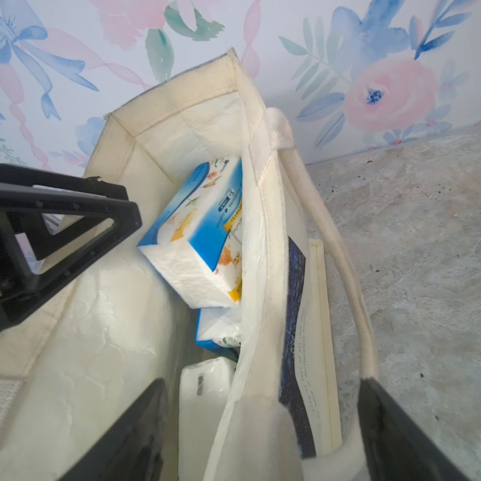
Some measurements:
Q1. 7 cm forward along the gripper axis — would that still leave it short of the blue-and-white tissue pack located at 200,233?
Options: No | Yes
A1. Yes

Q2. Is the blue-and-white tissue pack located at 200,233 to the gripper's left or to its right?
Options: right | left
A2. left

